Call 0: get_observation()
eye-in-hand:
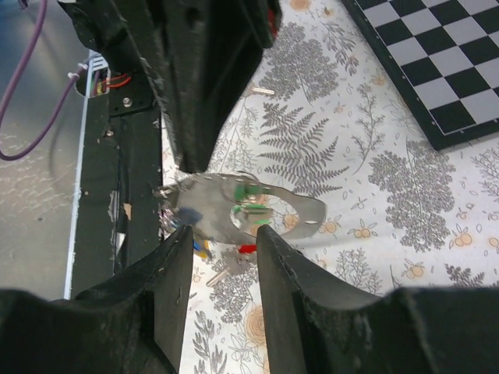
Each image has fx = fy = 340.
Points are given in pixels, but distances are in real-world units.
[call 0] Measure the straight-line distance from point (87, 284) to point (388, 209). I'd say 363 mm.
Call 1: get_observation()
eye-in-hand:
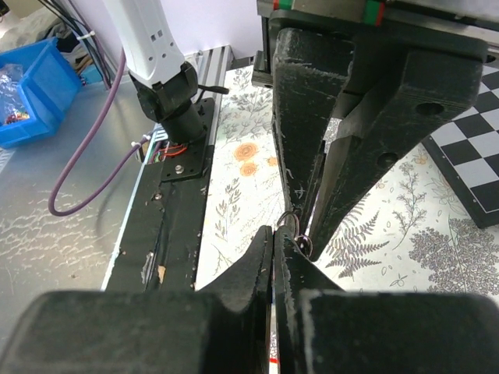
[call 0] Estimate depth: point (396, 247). It's roughly 363 mm from the lens.
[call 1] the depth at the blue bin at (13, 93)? 723 mm from the camera.
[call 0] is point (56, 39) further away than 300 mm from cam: yes
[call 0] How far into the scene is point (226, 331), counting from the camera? Point (226, 331) sits about 355 mm away.
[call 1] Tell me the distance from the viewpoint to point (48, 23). The camera is 864 mm from point (48, 23).
